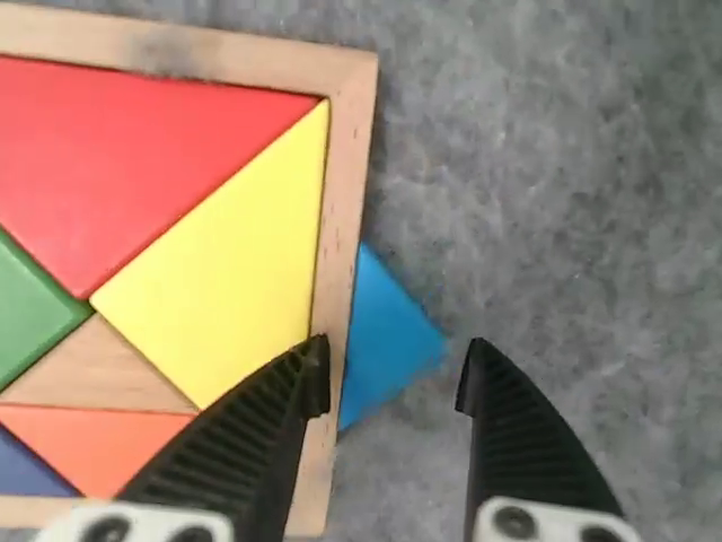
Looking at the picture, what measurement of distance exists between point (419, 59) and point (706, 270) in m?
0.091

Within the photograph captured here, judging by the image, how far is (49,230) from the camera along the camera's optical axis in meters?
0.110

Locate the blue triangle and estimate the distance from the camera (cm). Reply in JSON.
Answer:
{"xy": [386, 318], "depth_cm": 12.2}

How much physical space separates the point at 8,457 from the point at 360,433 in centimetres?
8.4

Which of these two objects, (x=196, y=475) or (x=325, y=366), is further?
(x=325, y=366)

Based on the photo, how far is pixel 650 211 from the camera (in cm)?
12.7

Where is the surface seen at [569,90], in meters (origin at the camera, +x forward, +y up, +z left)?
(0.119, 0.042, -0.046)

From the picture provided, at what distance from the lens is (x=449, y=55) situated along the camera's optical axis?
0.116 m

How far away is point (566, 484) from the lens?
8.3 centimetres

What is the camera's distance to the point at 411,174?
4.79 inches

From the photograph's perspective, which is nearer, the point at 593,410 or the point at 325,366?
the point at 325,366

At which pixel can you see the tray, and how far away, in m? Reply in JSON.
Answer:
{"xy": [352, 158], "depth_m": 0.113}

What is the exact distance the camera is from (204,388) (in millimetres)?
121

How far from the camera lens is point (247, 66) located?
107 millimetres

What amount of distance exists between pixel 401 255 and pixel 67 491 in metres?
0.099

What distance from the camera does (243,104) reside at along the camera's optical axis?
0.353 feet

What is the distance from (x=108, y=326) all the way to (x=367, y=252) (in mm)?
61

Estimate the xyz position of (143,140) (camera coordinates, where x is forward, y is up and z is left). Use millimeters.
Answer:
(107, 28, 48)

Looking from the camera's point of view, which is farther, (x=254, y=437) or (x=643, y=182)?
(x=643, y=182)
